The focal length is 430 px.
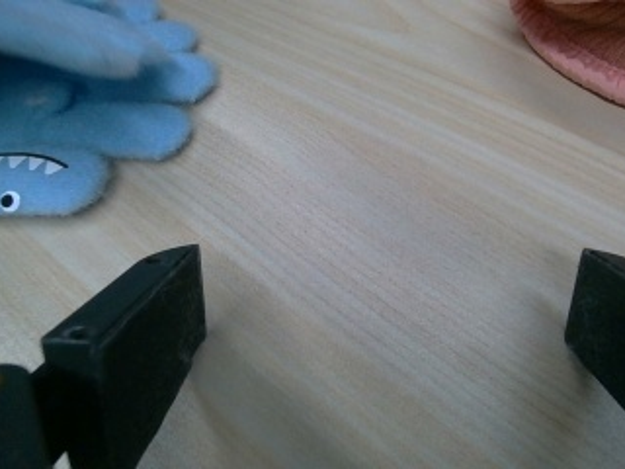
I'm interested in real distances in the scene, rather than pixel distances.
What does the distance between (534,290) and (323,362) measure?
55 millimetres

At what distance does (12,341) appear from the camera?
105mm

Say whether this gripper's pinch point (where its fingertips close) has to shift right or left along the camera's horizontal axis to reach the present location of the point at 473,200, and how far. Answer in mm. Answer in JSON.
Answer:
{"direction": "right", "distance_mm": 28}

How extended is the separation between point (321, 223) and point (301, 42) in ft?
0.244

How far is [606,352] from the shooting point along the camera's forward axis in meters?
0.074

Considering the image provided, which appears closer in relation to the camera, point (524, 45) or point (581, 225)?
point (581, 225)

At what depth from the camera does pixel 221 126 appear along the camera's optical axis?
13.4 cm

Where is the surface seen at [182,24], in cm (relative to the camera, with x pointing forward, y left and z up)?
(15.3, 4.6, 7.4)

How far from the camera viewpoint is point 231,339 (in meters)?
0.102

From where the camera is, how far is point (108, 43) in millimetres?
115

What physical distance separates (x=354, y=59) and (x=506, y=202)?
7.1cm

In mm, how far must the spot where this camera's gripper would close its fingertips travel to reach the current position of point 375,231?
7

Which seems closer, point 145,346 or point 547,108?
point 145,346

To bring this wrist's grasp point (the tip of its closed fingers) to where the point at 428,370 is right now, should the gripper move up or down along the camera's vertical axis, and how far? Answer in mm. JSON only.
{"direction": "down", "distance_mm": 25}

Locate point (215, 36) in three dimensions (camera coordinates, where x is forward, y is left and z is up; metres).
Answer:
(0.154, 0.034, 0.071)

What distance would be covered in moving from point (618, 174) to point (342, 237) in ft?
0.271

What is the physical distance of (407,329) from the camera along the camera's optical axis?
10.0cm

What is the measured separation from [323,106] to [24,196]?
0.285 feet

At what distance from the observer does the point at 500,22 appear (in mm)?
150

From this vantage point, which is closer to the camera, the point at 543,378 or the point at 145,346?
the point at 145,346

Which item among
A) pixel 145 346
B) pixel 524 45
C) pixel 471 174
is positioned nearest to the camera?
pixel 145 346

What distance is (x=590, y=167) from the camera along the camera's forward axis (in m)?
0.118

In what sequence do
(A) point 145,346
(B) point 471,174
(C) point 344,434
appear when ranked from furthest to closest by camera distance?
(B) point 471,174, (C) point 344,434, (A) point 145,346

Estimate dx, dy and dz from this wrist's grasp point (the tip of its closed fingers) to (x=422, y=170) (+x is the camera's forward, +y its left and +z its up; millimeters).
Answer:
(10, -15, 25)

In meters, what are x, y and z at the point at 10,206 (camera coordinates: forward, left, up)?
(0.116, 0.079, 0.007)

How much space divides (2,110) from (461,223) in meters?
0.134

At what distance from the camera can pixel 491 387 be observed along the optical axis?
0.092 metres
